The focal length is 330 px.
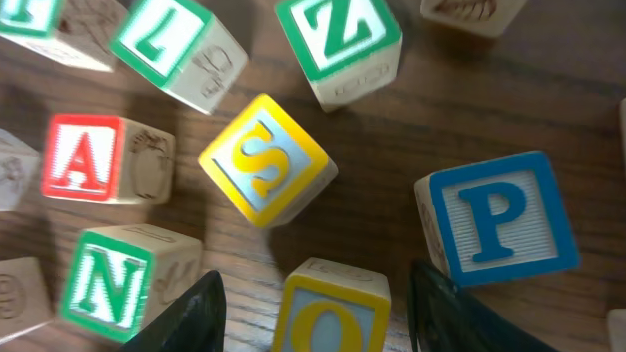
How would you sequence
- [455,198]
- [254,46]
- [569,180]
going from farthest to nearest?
[254,46] > [569,180] > [455,198]

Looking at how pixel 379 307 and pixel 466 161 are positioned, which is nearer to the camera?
pixel 379 307

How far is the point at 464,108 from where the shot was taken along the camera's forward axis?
11.6 centimetres

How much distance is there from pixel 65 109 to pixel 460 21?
17.2 centimetres

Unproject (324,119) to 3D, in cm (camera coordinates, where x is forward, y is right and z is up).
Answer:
(12.5, 0.4, 2.2)

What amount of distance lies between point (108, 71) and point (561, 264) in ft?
0.591

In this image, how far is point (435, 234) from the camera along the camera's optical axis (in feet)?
0.296

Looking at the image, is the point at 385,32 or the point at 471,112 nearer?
the point at 385,32

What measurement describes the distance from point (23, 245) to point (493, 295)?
0.196m

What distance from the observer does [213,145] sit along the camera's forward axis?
0.099 meters

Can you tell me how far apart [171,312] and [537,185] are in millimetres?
92

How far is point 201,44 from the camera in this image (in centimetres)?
10.6

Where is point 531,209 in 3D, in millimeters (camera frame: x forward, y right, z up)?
(82, 55, -8)

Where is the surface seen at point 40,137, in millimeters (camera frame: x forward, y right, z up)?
(148, -128, 18)

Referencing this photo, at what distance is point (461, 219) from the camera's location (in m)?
0.085

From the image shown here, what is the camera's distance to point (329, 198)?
0.399 ft

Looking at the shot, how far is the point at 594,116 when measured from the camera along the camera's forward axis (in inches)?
4.26

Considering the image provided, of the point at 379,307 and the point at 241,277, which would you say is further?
the point at 241,277

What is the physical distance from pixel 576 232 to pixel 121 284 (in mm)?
147

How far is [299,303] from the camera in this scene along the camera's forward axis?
0.089 meters

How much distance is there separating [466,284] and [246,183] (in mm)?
65

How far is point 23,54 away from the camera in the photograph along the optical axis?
155 millimetres

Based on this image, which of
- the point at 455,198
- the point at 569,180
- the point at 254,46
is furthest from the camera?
the point at 254,46
